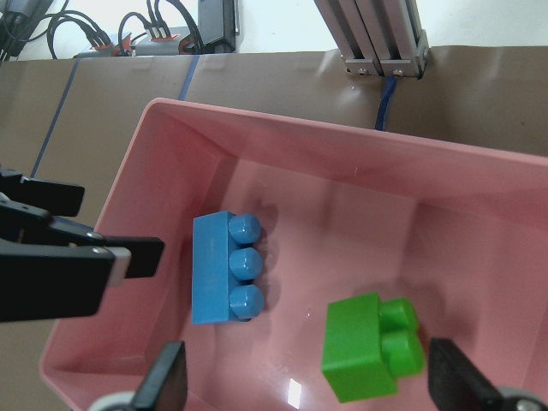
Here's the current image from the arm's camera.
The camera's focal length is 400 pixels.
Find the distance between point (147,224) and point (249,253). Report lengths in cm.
roughly 10.0 centimetres

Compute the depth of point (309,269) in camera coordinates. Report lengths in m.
roughly 0.337 metres

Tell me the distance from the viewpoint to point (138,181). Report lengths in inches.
roughly 13.6 inches

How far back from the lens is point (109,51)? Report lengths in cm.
roughly 65.1 centimetres

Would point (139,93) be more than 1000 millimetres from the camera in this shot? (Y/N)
N

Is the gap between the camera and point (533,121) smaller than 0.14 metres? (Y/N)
N

